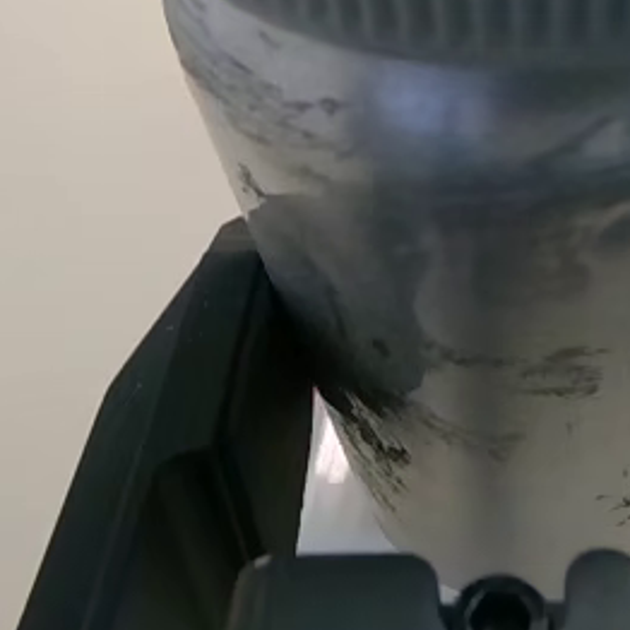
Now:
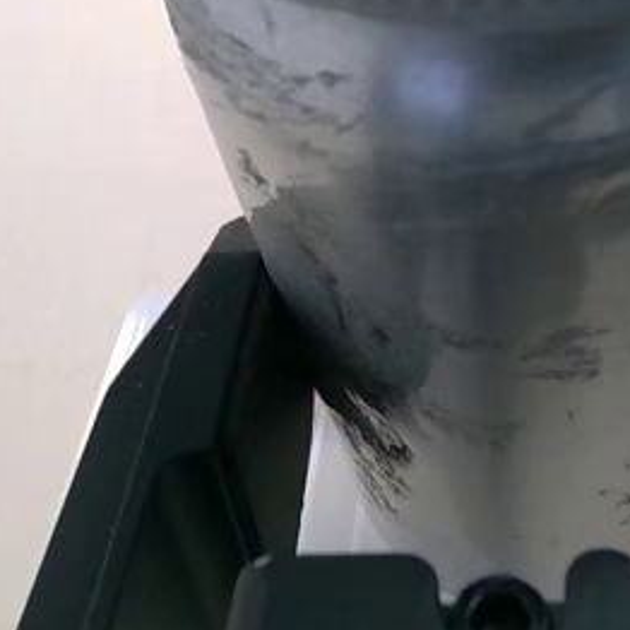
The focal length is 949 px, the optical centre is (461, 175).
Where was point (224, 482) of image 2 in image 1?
on the gripper
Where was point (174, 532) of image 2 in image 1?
on the gripper
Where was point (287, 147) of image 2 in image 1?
moved
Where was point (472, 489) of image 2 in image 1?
on the gripper
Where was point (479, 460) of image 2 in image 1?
on the gripper
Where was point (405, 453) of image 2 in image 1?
on the gripper
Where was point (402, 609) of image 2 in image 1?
on the gripper
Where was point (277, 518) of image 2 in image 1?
on the gripper
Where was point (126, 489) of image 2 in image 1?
on the gripper
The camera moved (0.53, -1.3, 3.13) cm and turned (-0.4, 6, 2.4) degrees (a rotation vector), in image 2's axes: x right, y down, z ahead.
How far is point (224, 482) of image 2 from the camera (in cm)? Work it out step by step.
Same point in image 1: it moves with the camera, so can't triangulate
Depth: about 8.2 cm
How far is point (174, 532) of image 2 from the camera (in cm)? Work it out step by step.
Same point in image 1: it moves with the camera, so can't triangulate
Depth: about 8.0 cm
